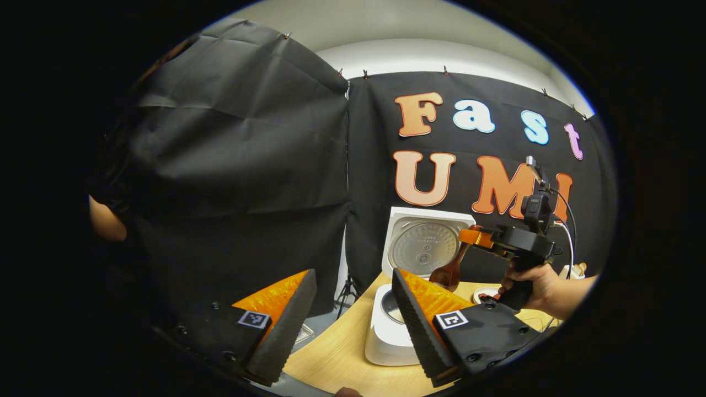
Q1. Which has more distance from the camera: pixel (368, 67) or pixel (209, 221)?
A1. The more distant is pixel (368, 67).

Q2. please estimate depth for pixel (433, 270)
A2. The camera is 0.435 m from pixel (433, 270).

Q3. Which sits closer to the camera, pixel (405, 180) or pixel (337, 259), in this frame?
A3. The nearer one is pixel (405, 180).

Q4. Next, the distance between pixel (405, 180) and pixel (368, 67).
A4. About 1.034 m.

Q5. camera to pixel (435, 134) distance pls
A5. About 0.785 m from the camera.

Q6. How far from the camera would you say pixel (334, 73) is?
A6. It's 0.846 m away.

